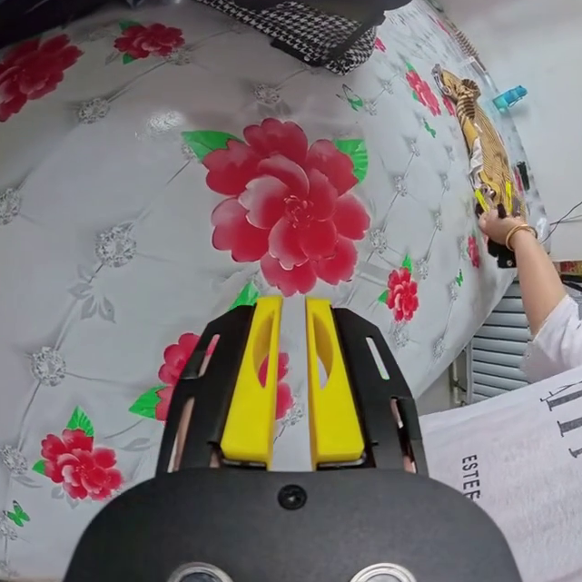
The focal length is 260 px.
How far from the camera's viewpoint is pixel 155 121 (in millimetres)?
171

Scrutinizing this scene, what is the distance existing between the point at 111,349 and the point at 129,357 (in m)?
0.015

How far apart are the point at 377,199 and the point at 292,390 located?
0.236 m

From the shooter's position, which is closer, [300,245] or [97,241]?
[97,241]

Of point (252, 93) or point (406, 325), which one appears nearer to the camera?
point (252, 93)

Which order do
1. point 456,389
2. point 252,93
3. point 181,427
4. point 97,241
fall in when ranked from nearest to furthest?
point 181,427 < point 97,241 < point 252,93 < point 456,389

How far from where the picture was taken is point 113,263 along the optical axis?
0.517 ft

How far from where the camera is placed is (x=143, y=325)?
0.549ft

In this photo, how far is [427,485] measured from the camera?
4.4 centimetres

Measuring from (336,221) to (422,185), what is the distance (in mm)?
203

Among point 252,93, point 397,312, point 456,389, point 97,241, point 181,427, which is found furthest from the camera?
point 456,389

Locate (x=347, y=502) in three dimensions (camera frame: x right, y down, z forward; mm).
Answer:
(12, 46, 43)

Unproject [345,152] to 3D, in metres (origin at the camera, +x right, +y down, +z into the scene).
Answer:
(0.062, -0.161, 0.268)

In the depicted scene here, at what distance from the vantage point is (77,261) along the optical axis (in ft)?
0.474

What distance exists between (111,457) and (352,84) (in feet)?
1.639

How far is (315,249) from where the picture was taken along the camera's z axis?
9.48 inches

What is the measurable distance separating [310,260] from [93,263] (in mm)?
181

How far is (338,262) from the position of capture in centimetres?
25.4

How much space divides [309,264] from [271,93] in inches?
7.42

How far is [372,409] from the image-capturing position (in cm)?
7.0

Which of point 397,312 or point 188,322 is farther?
point 397,312

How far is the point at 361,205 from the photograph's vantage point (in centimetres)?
27.5

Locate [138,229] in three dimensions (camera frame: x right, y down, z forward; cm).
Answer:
(-11.3, -4.6, 16.7)
